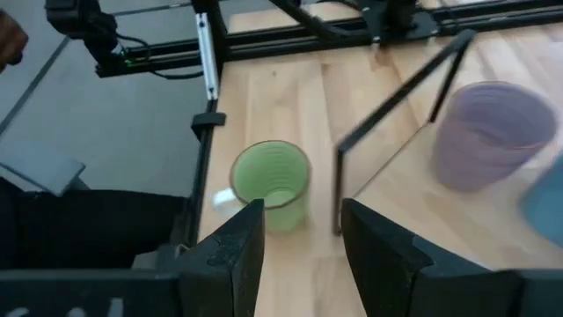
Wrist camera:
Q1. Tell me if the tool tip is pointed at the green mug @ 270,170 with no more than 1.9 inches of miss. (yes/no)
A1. no

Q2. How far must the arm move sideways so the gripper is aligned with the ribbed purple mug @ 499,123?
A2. 9.2 inches to the right

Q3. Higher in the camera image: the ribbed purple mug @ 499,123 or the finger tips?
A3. the ribbed purple mug @ 499,123

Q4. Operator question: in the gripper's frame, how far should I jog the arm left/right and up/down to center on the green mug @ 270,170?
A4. 0.9 inches to the left / 3.1 inches down

